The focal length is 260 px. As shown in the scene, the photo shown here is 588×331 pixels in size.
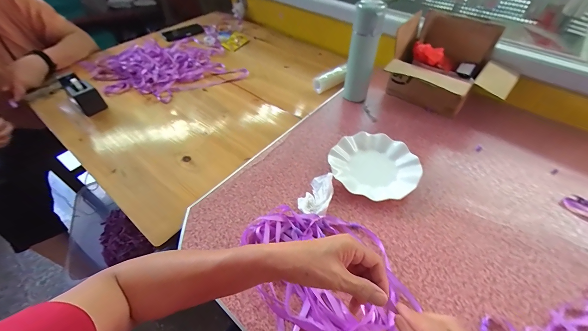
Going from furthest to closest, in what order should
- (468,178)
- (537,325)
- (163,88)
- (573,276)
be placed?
(163,88), (468,178), (573,276), (537,325)

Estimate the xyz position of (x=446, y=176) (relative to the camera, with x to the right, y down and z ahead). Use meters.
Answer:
(0.326, 0.024, 0.555)

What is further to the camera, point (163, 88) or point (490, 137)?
point (163, 88)

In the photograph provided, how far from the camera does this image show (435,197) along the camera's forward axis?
520 mm

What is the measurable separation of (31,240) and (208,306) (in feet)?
2.597

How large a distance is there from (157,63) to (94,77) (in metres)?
0.227

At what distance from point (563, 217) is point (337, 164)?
43.6 cm

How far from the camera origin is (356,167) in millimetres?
566

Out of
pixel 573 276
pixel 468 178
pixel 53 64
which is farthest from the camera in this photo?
pixel 53 64

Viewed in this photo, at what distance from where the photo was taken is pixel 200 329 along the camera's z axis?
39.93 inches

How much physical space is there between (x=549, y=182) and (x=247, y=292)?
0.645 meters

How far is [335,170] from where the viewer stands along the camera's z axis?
0.551 meters

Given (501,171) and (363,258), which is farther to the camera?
(501,171)

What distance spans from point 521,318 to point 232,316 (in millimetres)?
427

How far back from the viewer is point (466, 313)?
0.389 m

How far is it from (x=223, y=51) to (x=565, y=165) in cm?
104.1

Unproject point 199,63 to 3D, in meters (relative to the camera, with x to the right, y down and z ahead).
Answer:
(-0.321, -0.344, 0.878)

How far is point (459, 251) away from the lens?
0.450m

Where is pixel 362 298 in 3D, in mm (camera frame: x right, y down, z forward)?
(75, 145, 284)

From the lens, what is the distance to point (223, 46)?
974 millimetres

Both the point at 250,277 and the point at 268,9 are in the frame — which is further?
the point at 268,9

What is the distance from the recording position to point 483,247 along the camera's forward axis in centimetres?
45.3

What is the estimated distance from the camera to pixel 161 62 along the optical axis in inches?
34.88
